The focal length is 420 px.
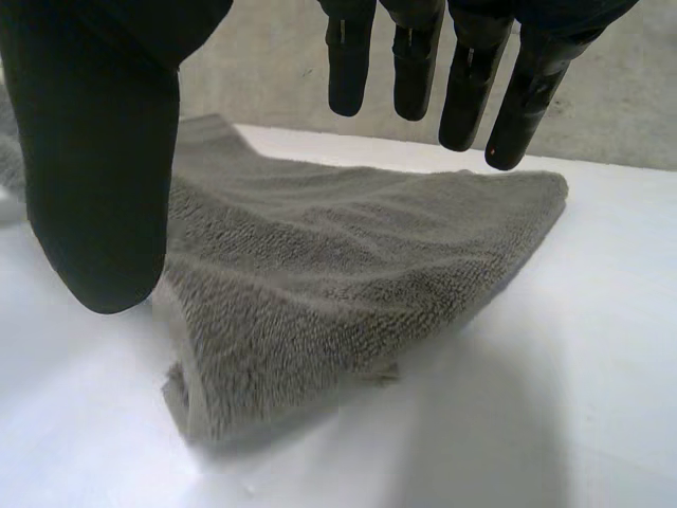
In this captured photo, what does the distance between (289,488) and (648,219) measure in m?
0.439

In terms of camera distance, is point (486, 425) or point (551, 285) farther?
point (551, 285)

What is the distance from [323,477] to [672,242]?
388 millimetres

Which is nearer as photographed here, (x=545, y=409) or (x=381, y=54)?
(x=545, y=409)

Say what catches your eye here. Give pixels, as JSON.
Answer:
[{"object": "towel", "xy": [340, 275]}]

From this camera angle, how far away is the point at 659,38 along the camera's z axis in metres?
0.508

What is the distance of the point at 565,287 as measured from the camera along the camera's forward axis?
0.331m

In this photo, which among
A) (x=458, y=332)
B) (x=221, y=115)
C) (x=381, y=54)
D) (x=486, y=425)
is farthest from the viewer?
(x=221, y=115)

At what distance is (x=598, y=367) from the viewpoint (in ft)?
0.860

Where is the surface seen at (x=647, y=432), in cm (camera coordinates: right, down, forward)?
(17.0, 9.9, 22.4)

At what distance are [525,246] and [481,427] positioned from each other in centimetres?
20.5

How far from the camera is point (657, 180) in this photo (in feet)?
1.699

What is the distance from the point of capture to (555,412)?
0.235 metres

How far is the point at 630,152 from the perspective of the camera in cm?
56.7

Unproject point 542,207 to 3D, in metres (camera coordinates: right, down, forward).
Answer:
(0.221, -0.045, 0.442)

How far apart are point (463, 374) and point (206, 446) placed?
0.156 meters

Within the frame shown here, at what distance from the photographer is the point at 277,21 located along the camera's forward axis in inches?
28.94

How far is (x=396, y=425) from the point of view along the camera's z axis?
0.757ft
